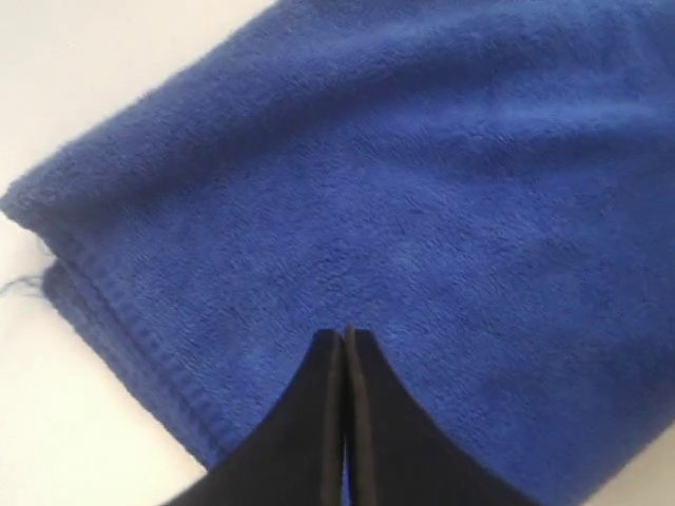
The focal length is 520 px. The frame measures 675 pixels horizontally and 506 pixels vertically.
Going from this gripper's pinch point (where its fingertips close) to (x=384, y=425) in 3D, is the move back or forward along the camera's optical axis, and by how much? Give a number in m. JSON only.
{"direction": "back", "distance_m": 0.042}

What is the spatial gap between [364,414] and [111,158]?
125 mm

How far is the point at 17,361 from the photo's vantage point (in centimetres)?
17.7

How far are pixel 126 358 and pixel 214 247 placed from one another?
0.145 ft

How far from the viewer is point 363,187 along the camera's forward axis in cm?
17.8

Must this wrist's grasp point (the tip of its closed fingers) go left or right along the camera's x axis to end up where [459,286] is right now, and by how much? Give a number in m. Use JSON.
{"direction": "right", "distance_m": 0.039}

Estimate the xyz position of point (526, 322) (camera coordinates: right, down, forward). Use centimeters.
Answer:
(6.2, 3.0, 17.0)

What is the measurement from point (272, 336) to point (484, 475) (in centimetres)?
10.9

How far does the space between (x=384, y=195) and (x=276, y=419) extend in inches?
4.29

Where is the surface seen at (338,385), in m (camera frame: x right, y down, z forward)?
(0.000, 0.027, 0.090)

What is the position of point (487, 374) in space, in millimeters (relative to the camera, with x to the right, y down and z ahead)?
(48, 46, 166)

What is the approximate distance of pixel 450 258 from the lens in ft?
0.568

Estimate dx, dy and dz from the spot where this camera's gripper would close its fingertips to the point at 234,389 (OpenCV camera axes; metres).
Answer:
(-0.033, 0.018, 0.042)

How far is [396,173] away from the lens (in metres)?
0.180

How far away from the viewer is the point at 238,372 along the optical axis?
16.3cm

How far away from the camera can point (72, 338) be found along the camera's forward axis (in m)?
0.178

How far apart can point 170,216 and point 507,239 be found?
11.4cm

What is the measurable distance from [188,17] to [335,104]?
65mm

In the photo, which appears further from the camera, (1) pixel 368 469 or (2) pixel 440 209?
(2) pixel 440 209

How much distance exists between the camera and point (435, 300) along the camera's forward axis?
170 mm

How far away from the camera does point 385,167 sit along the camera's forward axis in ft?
0.590

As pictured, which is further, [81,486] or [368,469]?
[81,486]

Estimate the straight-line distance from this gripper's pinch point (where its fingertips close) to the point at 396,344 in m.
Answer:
0.051

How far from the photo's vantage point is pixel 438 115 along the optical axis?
0.181 m

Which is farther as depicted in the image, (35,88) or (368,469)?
(35,88)
